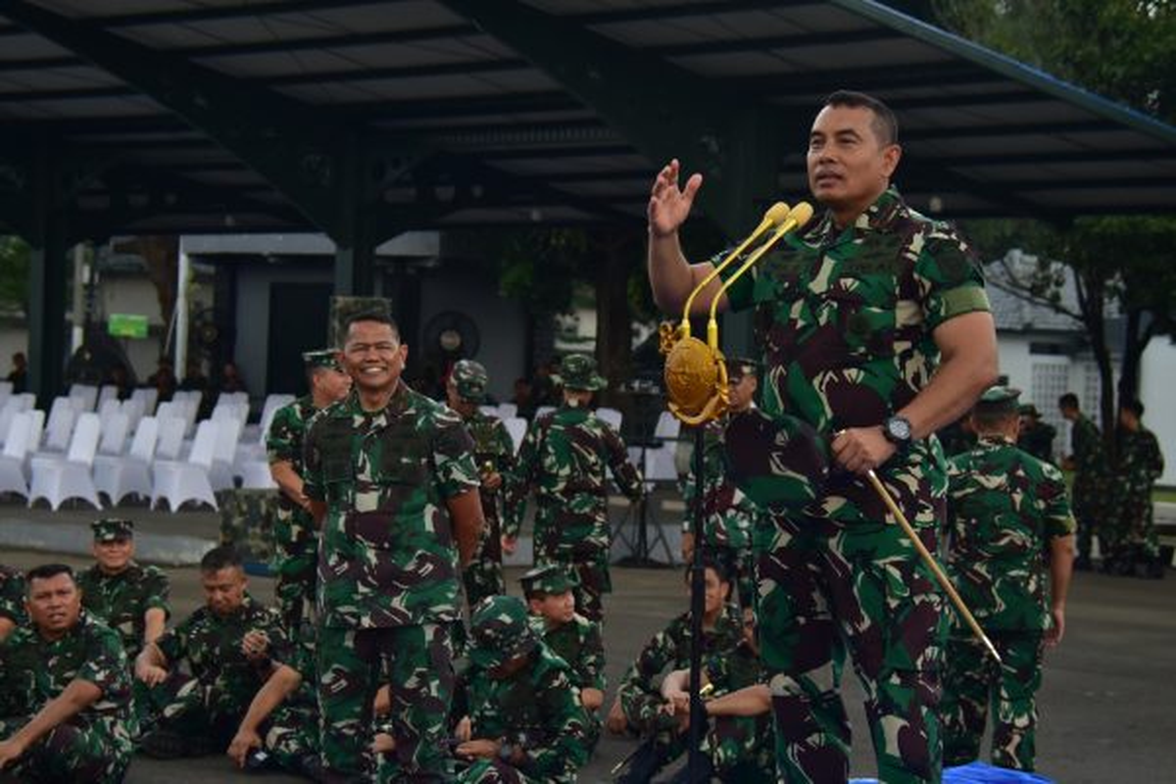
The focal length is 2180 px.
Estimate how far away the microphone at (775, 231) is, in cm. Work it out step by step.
Edges: (810, 204), (709, 312)
Actual size across the line of sight ≈ 34.5 cm
Apparent size = √((810 − 709)² + (312 − 204)²) = 148 px
Depth = focal length × actual size ÷ apparent size = 2180 × 34.5 ÷ 148 = 508.2 cm
